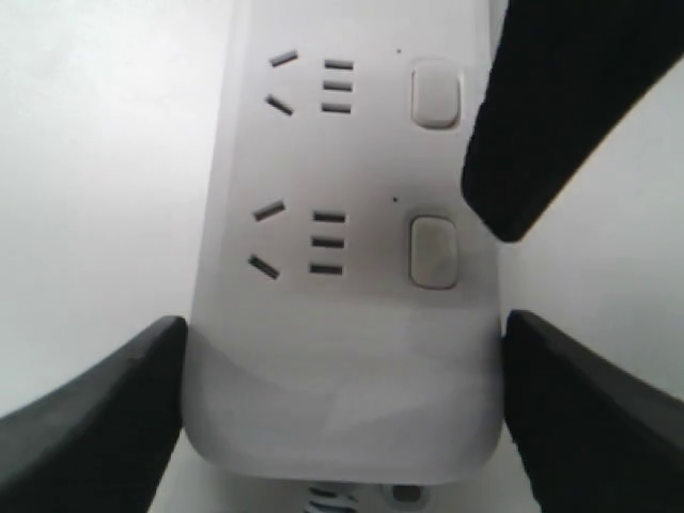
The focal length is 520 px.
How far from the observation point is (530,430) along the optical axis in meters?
0.103

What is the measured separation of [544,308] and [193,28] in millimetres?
136

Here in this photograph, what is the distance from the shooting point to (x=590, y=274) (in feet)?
0.503

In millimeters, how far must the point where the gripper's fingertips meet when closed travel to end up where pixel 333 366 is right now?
14

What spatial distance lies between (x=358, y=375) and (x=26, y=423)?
2.27 inches

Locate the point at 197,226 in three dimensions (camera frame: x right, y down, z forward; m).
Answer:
(-0.041, -0.002, 0.149)

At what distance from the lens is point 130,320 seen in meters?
0.141

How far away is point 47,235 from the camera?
5.74 inches

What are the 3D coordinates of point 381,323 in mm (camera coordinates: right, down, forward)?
(9, 19, 112)

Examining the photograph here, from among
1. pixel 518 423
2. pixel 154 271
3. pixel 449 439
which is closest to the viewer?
pixel 449 439

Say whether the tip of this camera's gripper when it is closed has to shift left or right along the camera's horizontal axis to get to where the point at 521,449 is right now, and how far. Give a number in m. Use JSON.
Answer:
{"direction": "right", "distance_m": 0.020}

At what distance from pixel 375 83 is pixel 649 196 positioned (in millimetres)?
95

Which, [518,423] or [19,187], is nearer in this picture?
[518,423]

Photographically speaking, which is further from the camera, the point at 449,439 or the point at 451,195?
the point at 451,195

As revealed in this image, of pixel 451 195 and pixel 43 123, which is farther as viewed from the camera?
pixel 43 123

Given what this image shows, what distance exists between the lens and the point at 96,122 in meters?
0.156

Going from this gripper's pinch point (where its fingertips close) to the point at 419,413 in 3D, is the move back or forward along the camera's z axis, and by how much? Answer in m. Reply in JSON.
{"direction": "back", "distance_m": 0.044}

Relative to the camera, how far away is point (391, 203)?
0.118 meters

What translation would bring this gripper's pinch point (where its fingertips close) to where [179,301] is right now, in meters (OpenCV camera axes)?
(-0.045, -0.013, 0.023)

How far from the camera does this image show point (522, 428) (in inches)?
4.22

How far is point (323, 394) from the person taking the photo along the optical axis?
0.105 m

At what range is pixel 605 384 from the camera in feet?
0.274

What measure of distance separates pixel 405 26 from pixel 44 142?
0.107m

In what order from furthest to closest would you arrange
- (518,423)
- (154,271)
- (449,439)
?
(154,271) → (518,423) → (449,439)

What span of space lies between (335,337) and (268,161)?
42 mm

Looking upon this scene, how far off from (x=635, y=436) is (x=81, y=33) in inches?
6.89

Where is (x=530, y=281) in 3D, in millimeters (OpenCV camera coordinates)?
(55, 14, 152)
